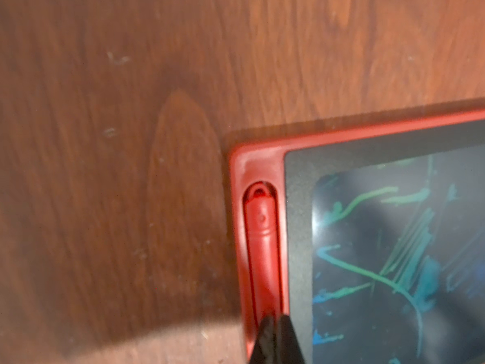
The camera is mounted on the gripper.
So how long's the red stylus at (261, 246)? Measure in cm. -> 4.2 centimetres
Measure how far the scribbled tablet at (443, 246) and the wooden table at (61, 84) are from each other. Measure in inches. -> 5.2 inches
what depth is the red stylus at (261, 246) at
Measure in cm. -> 8.1 centimetres
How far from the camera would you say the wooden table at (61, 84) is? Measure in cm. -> 5.9 centimetres
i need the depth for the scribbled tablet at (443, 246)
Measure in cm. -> 11.0 centimetres
